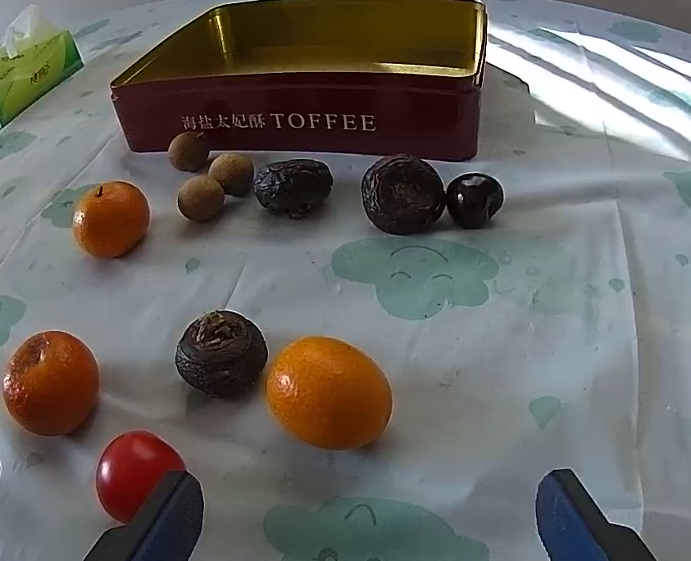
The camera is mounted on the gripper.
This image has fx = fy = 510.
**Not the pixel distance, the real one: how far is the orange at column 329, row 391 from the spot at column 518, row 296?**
9.9 cm

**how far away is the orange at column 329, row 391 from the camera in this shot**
14.6 cm

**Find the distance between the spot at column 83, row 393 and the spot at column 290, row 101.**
18.7 cm

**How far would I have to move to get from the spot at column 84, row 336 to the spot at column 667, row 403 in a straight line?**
24.9 cm

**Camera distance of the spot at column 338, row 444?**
14.8 cm

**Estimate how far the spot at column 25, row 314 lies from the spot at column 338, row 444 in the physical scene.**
18.6 cm

